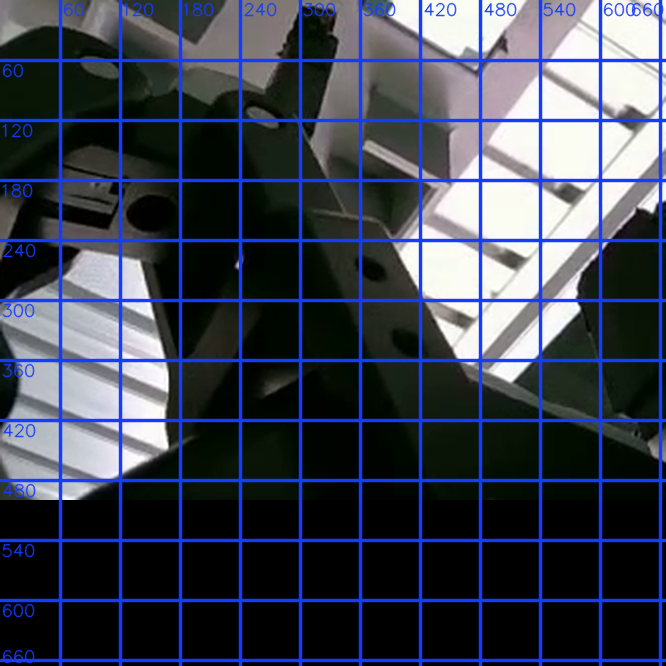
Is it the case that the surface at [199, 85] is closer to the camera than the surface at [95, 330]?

Yep.

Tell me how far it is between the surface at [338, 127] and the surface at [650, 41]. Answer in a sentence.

The segment joining the surface at [338, 127] and the surface at [650, 41] has a length of 12.0 cm.

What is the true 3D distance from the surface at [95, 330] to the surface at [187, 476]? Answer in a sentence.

A string stretched from the surface at [95, 330] to the surface at [187, 476] would measure 33.2 cm.

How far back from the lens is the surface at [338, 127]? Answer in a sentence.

The surface at [338, 127] lies at roughly 30.2 cm from the camera.

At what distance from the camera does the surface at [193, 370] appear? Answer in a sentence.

Relative to the camera, the surface at [193, 370] sits at a depth of 10.5 cm.

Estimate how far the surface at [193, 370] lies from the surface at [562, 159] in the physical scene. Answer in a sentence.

Between the surface at [562, 159] and the surface at [193, 370], the distance is 23.4 cm.

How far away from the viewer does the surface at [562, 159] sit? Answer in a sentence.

In camera coordinates, the surface at [562, 159] has a depth of 30.7 cm.

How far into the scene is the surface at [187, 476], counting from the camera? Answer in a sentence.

Along the camera's viewing axis, the surface at [187, 476] is 6.8 cm out.

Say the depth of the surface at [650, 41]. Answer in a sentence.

The distance from the camera to the surface at [650, 41] is 27.4 cm.

